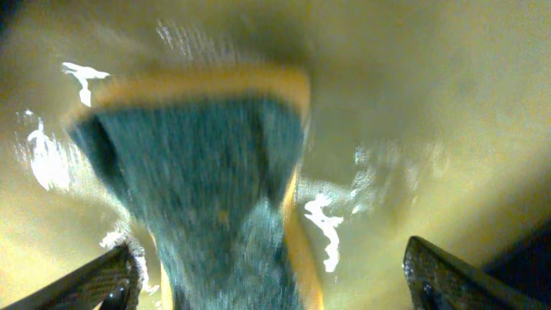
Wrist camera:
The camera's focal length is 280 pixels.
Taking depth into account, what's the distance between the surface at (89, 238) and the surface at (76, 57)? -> About 2.2 inches
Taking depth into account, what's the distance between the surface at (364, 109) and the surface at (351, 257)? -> About 2.3 inches
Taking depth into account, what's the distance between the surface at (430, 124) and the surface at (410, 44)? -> About 1.0 inches
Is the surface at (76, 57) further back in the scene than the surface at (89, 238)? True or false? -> False
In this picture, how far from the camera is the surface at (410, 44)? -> About 3.1 inches
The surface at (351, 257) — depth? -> About 4.2 inches
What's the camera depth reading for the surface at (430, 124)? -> About 3.5 inches
